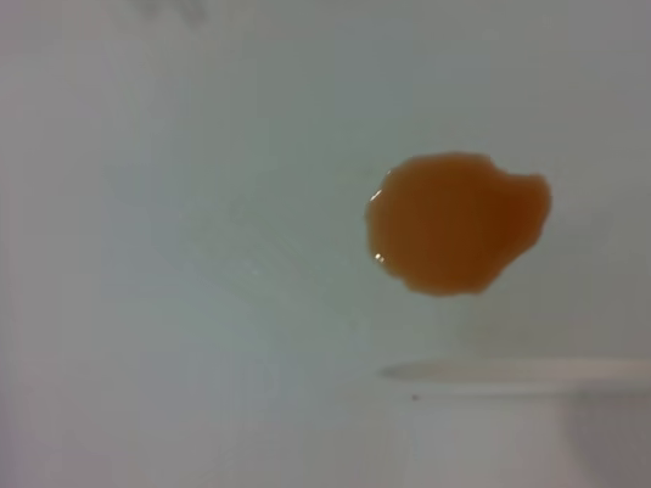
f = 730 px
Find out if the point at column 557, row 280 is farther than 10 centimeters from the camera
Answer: yes
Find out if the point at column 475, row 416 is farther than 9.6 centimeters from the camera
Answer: yes
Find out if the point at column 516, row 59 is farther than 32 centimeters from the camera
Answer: no
